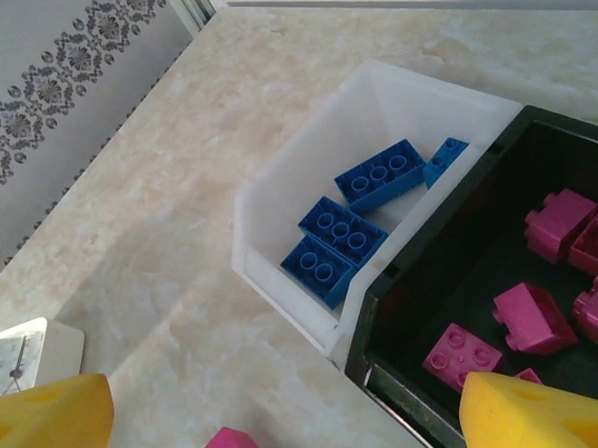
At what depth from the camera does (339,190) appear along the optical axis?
0.354 metres

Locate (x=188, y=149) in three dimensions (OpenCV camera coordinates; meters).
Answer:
(-0.123, -0.083, 0.484)

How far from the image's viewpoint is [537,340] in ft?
0.734

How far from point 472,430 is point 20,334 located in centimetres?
40.2

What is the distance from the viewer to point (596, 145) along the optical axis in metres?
0.222

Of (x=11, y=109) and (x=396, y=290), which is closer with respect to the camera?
(x=396, y=290)

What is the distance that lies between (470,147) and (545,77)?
159 millimetres

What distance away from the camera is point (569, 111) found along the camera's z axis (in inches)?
12.85

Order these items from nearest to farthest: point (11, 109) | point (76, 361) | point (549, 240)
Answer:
1. point (549, 240)
2. point (76, 361)
3. point (11, 109)

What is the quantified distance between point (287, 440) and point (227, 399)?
0.182ft

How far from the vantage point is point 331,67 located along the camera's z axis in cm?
46.1

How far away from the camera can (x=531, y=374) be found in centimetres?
22.5

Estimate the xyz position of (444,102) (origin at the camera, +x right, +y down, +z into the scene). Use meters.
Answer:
(0.093, -0.078, 0.284)

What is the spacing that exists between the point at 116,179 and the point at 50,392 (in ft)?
1.544

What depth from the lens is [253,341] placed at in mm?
327

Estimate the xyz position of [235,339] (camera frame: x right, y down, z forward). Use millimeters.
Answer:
(-49, 89, 334)

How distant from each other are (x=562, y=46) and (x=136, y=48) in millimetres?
534

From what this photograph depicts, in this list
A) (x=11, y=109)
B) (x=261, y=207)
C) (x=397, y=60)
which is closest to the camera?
(x=261, y=207)

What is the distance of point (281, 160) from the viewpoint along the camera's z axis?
0.305 meters

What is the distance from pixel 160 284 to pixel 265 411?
16.1 centimetres

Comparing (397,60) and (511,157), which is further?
(397,60)

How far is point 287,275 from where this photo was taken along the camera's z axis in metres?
0.324

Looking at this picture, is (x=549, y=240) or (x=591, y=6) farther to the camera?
(x=591, y=6)
